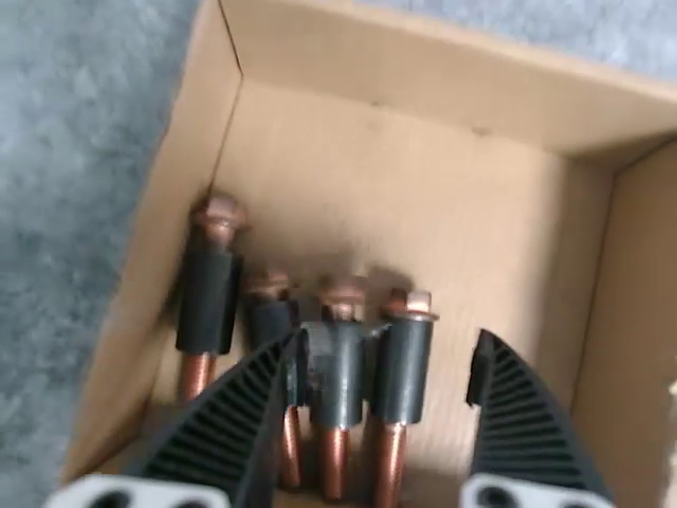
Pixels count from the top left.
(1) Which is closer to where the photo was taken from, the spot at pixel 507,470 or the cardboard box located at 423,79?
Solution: The spot at pixel 507,470
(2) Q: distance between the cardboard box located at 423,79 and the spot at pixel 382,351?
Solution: About 91 mm
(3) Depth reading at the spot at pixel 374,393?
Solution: About 160 mm
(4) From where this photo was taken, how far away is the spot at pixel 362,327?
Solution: About 160 mm
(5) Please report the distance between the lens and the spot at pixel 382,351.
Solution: About 160 mm
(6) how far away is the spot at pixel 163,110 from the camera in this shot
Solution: About 184 mm
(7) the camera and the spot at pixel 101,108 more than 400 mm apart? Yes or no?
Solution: No
